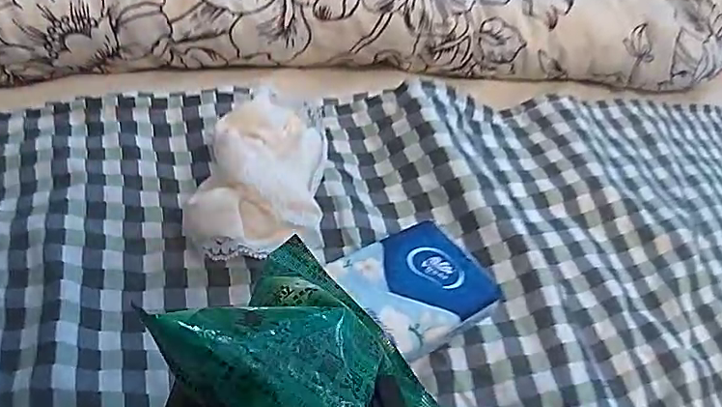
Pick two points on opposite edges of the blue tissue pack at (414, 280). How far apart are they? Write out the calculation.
Actual size ~ 5.1 cm
Endpoints: (378, 241), (460, 330)
Size in pixels = sqrt((460 - 378)**2 + (330 - 241)**2) = 121 px
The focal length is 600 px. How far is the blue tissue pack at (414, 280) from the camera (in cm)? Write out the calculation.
Depth = focal length * actual size / size in pixels = 600 * 5.1 / 121 = 25.3 cm
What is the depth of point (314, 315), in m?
0.12
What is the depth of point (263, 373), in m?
0.10
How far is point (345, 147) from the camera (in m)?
0.32
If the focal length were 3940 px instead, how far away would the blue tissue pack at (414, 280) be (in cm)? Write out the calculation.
Depth = focal length * actual size / size in pixels = 3940 * 5.1 / 121 = 166.1 cm
